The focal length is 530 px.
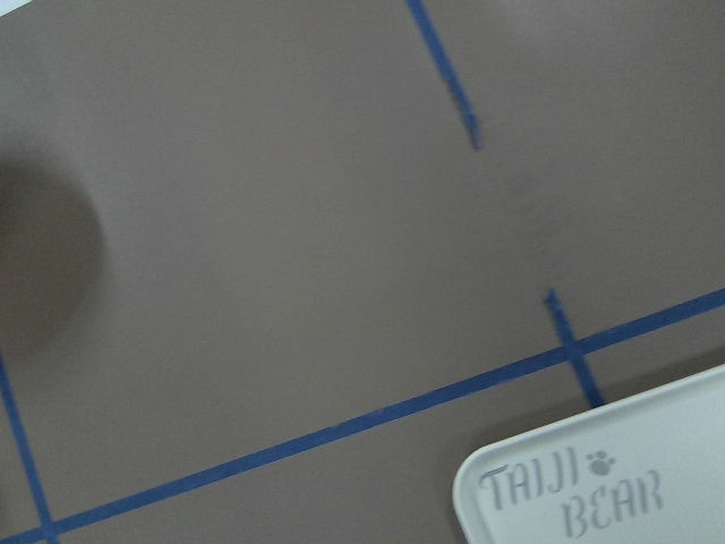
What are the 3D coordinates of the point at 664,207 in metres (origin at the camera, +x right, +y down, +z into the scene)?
(0.191, -0.043, 0.334)

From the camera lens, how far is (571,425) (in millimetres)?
332

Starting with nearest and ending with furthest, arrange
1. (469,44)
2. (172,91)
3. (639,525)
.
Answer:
(639,525), (469,44), (172,91)

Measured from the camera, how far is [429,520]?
0.345 m

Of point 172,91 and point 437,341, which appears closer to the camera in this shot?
point 437,341

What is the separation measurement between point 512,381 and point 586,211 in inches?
4.73

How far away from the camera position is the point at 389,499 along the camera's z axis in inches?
13.80

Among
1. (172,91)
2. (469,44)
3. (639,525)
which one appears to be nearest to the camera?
(639,525)

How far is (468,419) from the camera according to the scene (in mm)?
345

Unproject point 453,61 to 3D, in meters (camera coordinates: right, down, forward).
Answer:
(0.062, -0.147, 0.363)

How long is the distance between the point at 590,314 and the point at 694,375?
0.225ft

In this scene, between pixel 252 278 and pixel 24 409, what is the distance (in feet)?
0.676

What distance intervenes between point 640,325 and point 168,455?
1.090ft

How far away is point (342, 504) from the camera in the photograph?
35.5 cm

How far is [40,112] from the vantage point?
1.360 ft

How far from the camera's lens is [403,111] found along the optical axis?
366 mm

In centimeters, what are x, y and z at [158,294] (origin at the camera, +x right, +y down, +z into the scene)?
(-15.0, 1.4, 38.7)

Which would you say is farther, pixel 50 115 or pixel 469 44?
pixel 50 115

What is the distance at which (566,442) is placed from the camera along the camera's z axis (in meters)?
0.332

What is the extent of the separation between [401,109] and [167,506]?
0.326 meters

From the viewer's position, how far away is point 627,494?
0.324 m

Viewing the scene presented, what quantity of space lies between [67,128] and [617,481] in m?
0.465
